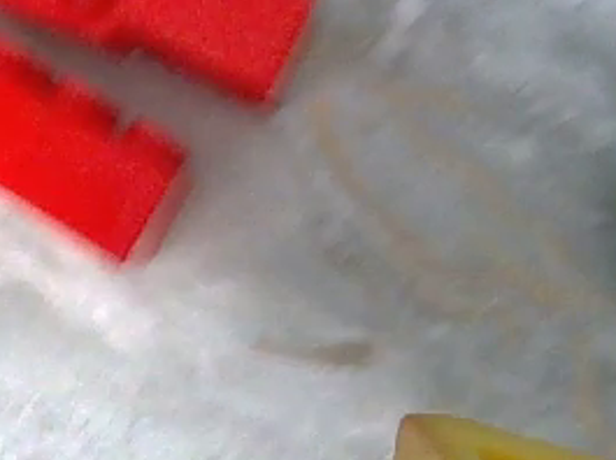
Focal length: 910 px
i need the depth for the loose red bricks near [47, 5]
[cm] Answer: 16 cm.
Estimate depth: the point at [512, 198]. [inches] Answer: 7 in.
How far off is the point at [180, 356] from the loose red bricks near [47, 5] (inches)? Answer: 3 in.
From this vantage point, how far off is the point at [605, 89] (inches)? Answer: 7 in.
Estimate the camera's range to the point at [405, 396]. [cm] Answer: 19 cm.
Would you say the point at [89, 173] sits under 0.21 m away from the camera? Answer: Yes.
